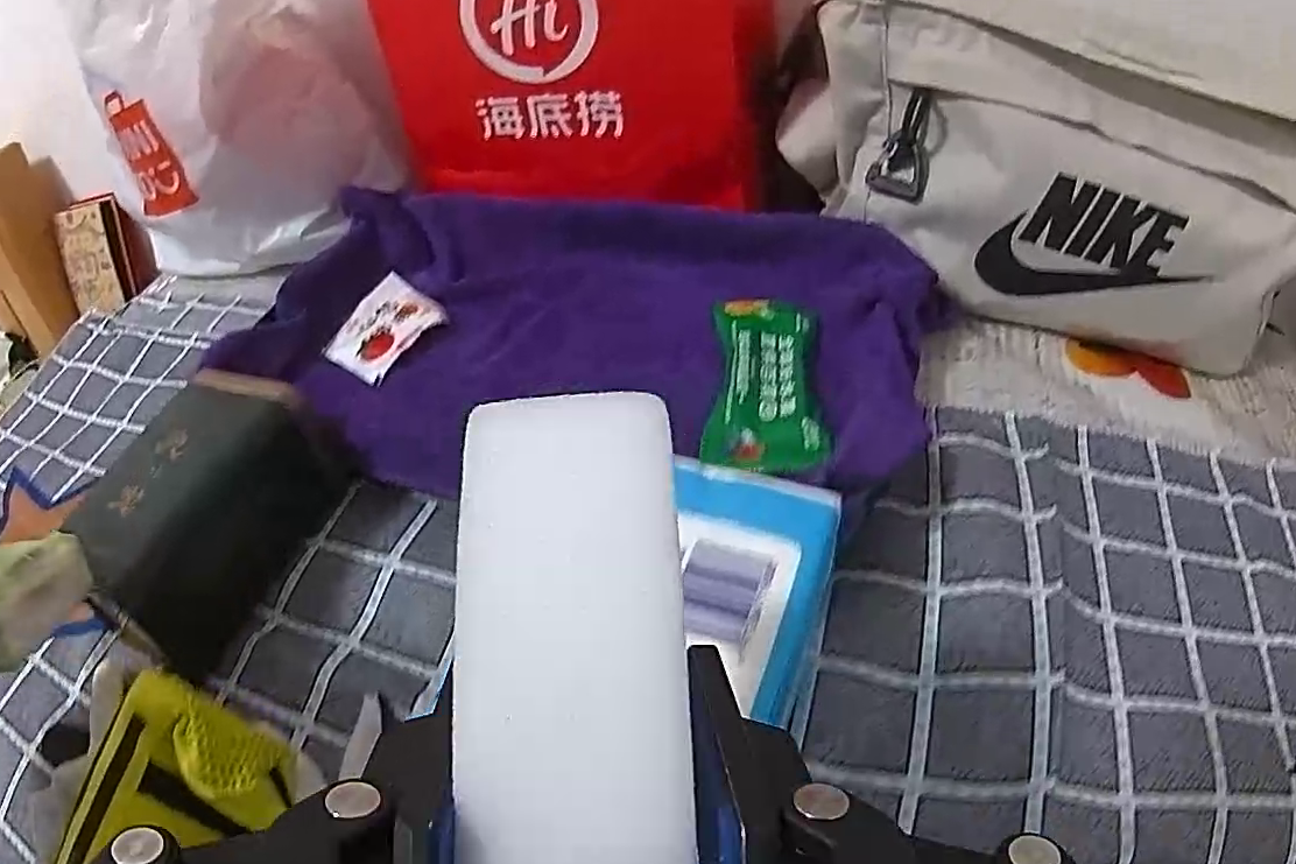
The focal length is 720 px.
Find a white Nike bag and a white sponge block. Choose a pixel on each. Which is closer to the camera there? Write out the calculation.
White Nike bag: at (1086, 175), depth ~ 26.8 cm
White sponge block: at (575, 775), depth ~ 8.5 cm
Compare the depths: 8.5 < 26.8
Closer to the camera: white sponge block
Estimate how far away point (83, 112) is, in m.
0.637
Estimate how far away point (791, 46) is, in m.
0.374
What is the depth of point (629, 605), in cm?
9.4
